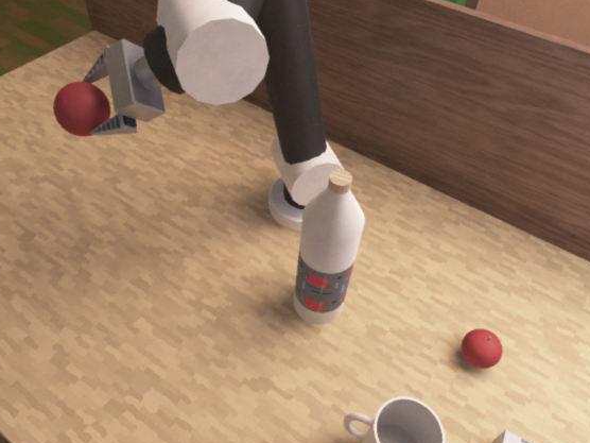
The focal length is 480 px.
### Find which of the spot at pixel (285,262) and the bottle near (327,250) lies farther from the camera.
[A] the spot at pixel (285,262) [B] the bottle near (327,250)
A

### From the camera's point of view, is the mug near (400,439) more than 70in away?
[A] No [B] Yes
A

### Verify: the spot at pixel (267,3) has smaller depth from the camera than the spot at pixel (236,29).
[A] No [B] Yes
A

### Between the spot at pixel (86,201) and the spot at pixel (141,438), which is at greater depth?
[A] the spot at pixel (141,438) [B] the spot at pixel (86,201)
B

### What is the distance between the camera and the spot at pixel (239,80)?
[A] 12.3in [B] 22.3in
B

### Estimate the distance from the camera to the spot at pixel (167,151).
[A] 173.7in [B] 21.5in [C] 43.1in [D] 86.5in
C

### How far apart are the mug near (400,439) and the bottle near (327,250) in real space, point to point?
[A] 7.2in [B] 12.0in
B

